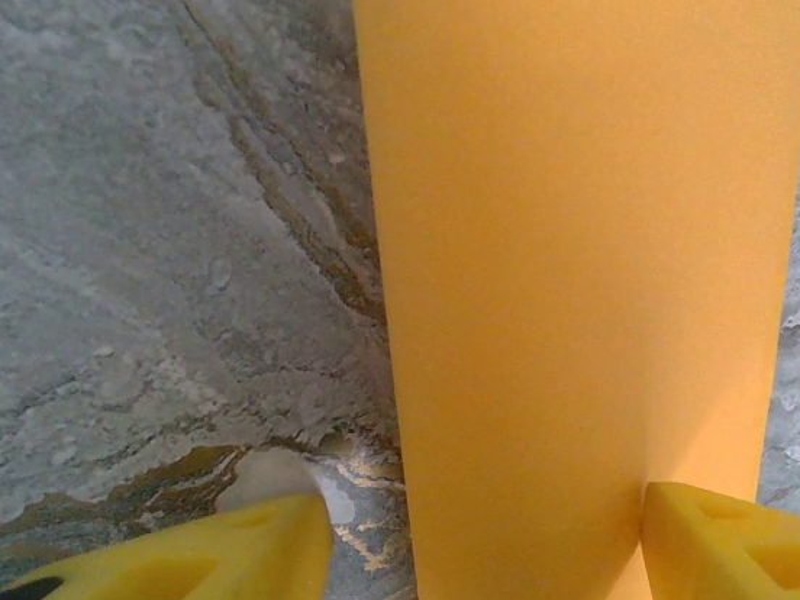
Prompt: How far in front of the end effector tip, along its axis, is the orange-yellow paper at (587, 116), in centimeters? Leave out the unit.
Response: 1.2

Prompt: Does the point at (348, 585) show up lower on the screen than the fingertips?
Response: yes

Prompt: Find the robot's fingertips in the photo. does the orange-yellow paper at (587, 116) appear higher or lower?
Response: higher

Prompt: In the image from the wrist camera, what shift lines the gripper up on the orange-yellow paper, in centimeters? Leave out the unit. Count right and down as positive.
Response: 1.4, -6.1

